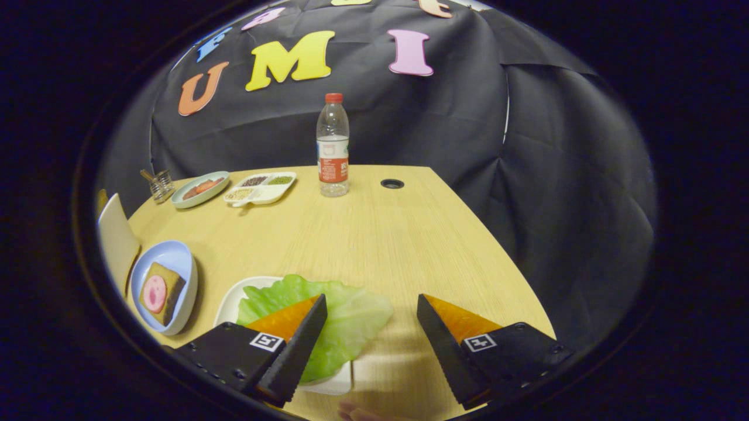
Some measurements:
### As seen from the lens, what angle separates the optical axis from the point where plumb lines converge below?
56 degrees

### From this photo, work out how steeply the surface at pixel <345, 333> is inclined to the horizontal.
10 degrees

